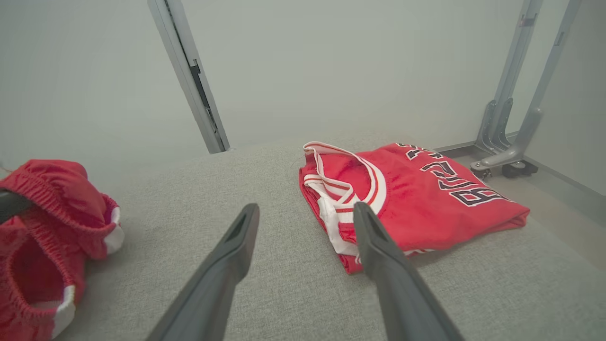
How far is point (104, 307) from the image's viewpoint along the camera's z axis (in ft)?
0.658

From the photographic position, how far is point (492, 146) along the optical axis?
882 millimetres

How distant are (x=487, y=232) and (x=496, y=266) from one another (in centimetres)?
3.9

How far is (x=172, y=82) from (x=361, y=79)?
20.97 inches

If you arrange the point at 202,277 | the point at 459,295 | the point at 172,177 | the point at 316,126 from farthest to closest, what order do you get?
the point at 316,126 > the point at 172,177 > the point at 459,295 > the point at 202,277

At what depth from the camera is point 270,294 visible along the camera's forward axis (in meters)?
0.198

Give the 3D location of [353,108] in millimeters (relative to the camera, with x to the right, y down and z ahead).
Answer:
(165, -260, 751)

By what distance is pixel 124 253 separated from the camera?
0.807ft

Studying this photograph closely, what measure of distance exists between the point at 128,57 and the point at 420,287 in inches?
29.68

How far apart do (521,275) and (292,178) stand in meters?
0.259

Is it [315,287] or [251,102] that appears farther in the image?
[251,102]

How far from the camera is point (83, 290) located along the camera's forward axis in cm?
21.5

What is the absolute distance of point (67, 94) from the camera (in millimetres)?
565

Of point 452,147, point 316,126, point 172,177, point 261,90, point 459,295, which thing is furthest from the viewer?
point 452,147

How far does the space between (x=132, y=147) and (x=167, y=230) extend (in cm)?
55.2

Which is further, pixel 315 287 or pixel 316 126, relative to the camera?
pixel 316 126

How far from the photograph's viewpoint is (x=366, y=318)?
0.180 metres

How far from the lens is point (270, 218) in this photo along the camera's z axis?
268mm

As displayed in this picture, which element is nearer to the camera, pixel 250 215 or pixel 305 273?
pixel 250 215

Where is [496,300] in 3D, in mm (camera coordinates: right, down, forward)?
(150, 86, 174)

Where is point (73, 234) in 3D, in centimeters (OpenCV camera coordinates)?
(-19.7, 3.9, 19.4)

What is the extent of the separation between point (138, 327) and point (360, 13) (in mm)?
766

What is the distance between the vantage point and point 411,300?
6.4 centimetres
